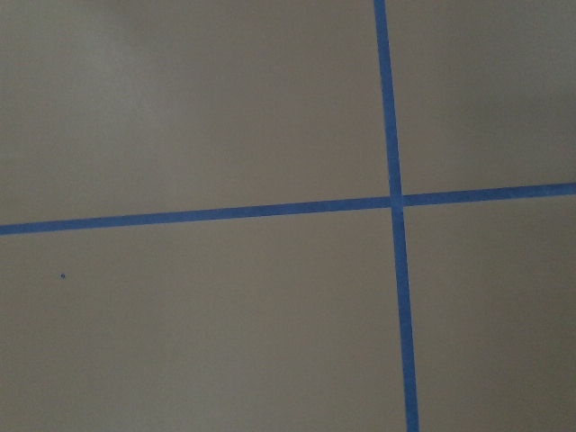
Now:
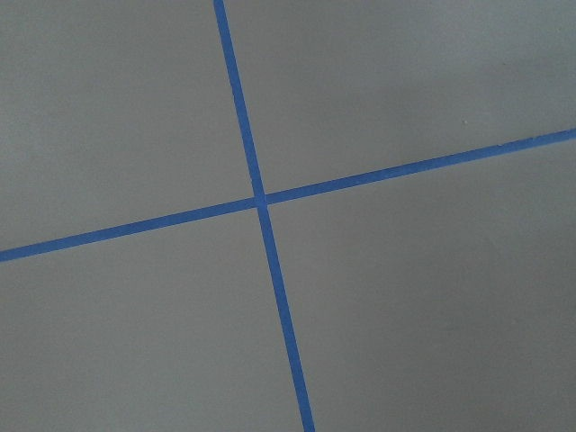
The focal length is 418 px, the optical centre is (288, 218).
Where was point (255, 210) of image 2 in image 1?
[389, 210]
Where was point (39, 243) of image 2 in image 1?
[167, 213]
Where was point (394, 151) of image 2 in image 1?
[560, 166]
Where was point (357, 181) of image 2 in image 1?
[511, 194]
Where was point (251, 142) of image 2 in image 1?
[395, 137]
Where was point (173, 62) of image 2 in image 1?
[323, 45]
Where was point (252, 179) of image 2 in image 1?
[390, 177]
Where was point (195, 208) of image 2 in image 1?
[326, 199]
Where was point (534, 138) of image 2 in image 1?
out of view
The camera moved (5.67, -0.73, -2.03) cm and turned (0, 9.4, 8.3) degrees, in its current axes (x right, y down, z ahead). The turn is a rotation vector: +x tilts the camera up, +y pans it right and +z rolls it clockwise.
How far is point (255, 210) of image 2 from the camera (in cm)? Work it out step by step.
In image 1: (389, 210)
Lens distortion: small
With the camera's turn undone = (389, 210) rotated by (0, -9.4, -8.3) degrees = (317, 201)
Parallax in x = 317 − 255 = 62 px
Pixels from centre = 317 − 288 = 29 px
Depth = (focal length × move right − pixels from centre × move ahead) / parallax = (418 × 5.67 − 29 × (-2.03)) / 62 = (2370.06 − (-58.87)) / 62 = 2428.93 / 62 = 39.2 cm
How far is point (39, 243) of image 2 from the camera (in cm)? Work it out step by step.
In image 1: (167, 213)
Lens distortion: small
With the camera's turn undone = (167, 213) rotated by (0, -9.4, -8.3) degrees = (89, 237)
Parallax in x = 89 − 39 = 50 px
Pixels from centre = 89 − 288 = -199 px
Depth = (focal length × move right − pixels from centre × move ahead) / parallax = (418 × 5.67 − (-199) × (-2.03)) / 50 = (2370.06 − 403.97) / 50 = 1966.09 / 50 = 39.3 cm
